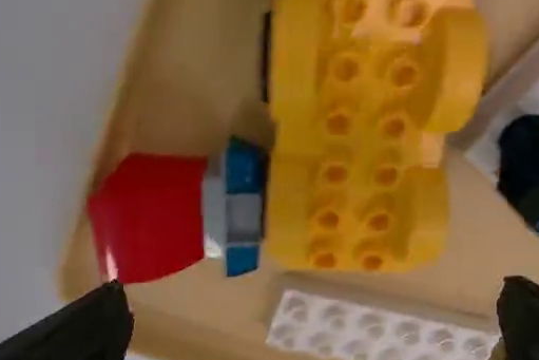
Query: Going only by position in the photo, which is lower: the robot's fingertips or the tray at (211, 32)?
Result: The robot's fingertips are lower in the photo.
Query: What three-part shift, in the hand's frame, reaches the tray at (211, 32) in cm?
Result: Move the gripper 3.3 centimetres to the left, 4.9 centimetres up and 6.6 centimetres forward.
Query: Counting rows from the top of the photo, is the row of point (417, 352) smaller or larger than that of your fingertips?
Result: The row number is larger for point (417, 352).
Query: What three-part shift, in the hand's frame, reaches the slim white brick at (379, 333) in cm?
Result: Move the gripper 2.7 centimetres to the right, 7.4 centimetres down and 5.4 centimetres forward.
